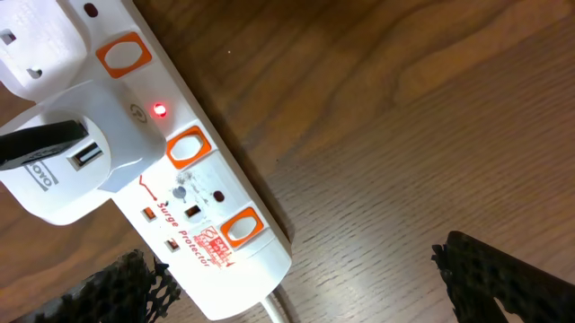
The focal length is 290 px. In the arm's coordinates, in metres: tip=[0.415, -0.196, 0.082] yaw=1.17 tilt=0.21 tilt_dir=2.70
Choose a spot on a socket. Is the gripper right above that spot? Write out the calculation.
Socket: pixel (193, 192)
Spot straight below the gripper: (284, 186)
Gap right in the image ≈ -0.049 m
Gap up in the image ≈ 0.004 m
Image right, in the arm's axes = (cos(yaw), sin(yaw)) = (cos(1.17), sin(1.17)) = (0.390, 0.921)
Image up, in the arm's axes = (-sin(yaw), cos(yaw)) = (-0.921, 0.390)
Move = gap right · image right + gap up · image up = -0.049 · (0.390, 0.921) + 0.004 · (-0.921, 0.390) = (-0.023, -0.044) m
New position = tip + move = (0.415, -0.196) + (-0.023, -0.044) = (0.392, -0.240) m
Length of the move = √((-0.023)² + (-0.044)²) = 0.050 m
Lined up (within 0.02 m)? 0.050 ≥ 0.02, so no
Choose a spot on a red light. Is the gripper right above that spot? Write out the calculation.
Red light: pixel (160, 110)
Spot straight below the gripper: (284, 186)
Gap right in the image ≈ -0.062 m
Gap up in the image ≈ 0.047 m
Image right, in the arm's axes = (cos(yaw), sin(yaw)) = (cos(1.17), sin(1.17)) = (0.390, 0.921)
Image up, in the arm's axes = (-sin(yaw), cos(yaw)) = (-0.921, 0.390)
Move = gap right · image right + gap up · image up = -0.062 · (0.390, 0.921) + 0.047 · (-0.921, 0.390) = (-0.067, -0.039) m
New position = tip + move = (0.415, -0.196) + (-0.067, -0.039) = (0.348, -0.235) m
Length of the move = √((-0.067)² + (-0.039)²) = 0.078 m
Lined up (within 0.02 m)? 0.078 ≥ 0.02, so no
